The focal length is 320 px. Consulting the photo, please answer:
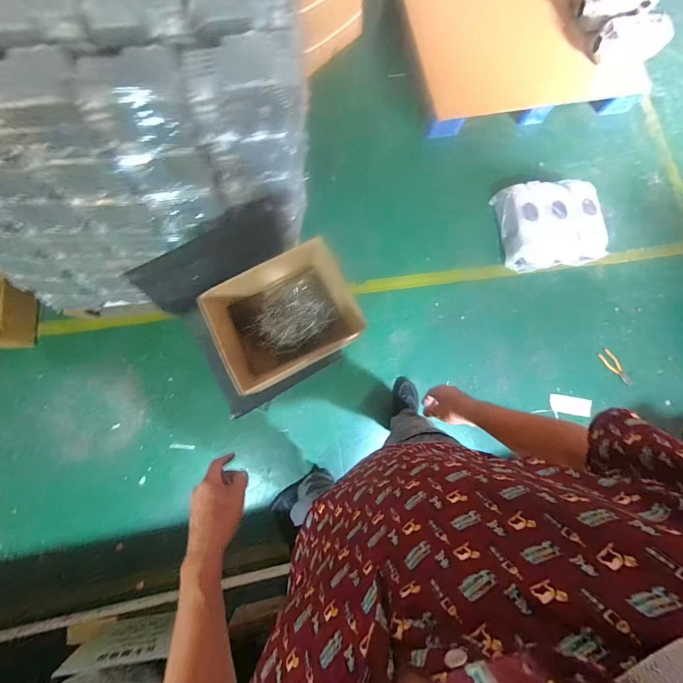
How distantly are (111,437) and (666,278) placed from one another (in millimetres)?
2806

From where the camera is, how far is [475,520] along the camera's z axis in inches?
8.82

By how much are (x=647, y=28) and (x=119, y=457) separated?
3149mm

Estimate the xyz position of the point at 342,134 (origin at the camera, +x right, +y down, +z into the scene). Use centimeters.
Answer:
(0.3, -108.4, 168.0)

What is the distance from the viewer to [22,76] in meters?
0.55

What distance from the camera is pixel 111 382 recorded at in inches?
55.84

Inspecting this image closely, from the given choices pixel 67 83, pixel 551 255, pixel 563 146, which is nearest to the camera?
pixel 67 83

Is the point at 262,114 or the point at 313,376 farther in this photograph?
the point at 313,376

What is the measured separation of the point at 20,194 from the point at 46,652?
66.20 inches

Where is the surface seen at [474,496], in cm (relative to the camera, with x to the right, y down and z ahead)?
(10.0, 11.7, 24.2)

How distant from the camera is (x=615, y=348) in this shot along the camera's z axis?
1640 millimetres

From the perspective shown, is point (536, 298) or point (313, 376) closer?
point (313, 376)

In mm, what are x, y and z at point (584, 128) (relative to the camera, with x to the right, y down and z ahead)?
(1374, -1203, 1809)

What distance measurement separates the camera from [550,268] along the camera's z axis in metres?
1.60

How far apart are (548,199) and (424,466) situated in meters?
1.73

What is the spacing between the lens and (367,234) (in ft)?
6.03

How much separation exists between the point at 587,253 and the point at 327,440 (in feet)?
5.10

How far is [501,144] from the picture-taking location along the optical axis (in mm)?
1687

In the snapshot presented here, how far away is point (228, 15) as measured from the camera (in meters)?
0.61

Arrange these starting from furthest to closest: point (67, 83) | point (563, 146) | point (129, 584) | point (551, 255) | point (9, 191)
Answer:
point (563, 146)
point (551, 255)
point (129, 584)
point (9, 191)
point (67, 83)

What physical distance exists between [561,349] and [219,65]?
175.6 cm

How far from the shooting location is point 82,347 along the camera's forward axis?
145.1cm

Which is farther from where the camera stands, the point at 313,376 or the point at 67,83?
the point at 313,376
